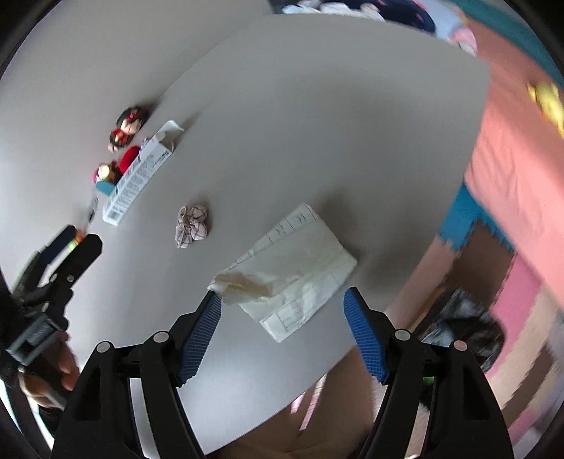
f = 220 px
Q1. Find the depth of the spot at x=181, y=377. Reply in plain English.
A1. Measured from the camera, the spot at x=181, y=377 is 2.4 inches away.

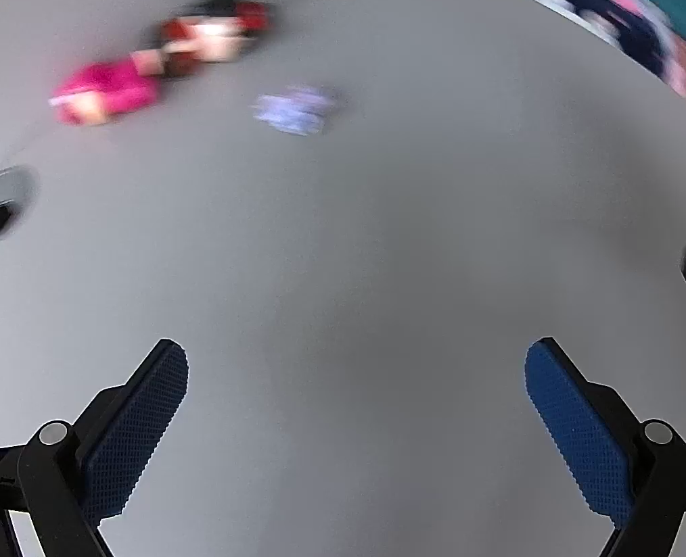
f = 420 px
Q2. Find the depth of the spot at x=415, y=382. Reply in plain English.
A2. Measured from the camera, the spot at x=415, y=382 is 7.2 inches away.

